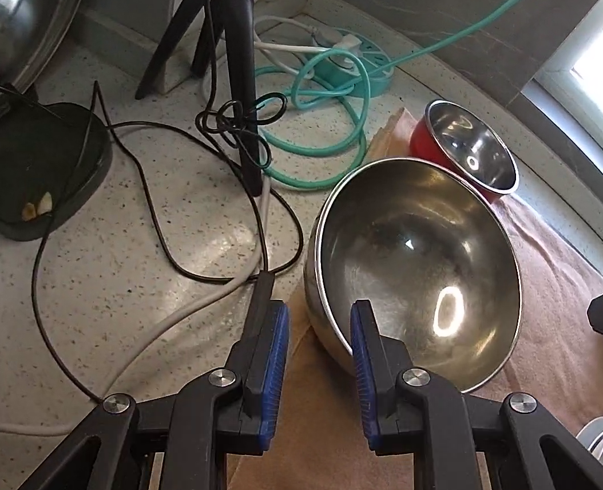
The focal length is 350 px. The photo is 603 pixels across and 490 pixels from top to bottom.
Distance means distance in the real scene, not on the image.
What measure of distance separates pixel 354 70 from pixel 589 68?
459 millimetres

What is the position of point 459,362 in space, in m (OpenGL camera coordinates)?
(0.095, -0.073, -0.190)

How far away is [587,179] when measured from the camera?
1.426 ft

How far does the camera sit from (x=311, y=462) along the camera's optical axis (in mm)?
185

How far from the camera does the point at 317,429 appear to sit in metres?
0.196

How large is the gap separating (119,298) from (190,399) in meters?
0.184

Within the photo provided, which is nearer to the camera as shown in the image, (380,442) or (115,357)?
(380,442)

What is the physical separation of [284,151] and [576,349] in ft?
1.245

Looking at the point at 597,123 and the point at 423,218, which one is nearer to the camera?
the point at 423,218

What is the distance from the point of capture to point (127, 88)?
300 millimetres

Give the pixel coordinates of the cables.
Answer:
[151,205]

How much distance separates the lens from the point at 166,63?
0.913ft

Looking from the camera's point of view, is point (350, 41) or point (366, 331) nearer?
point (366, 331)

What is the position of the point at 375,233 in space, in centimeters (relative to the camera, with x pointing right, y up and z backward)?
(4.6, 0.7, -21.5)

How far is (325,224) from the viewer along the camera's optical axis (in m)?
0.182

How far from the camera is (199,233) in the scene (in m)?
0.264

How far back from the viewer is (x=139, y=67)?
29.5cm

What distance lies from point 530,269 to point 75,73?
1.734 feet
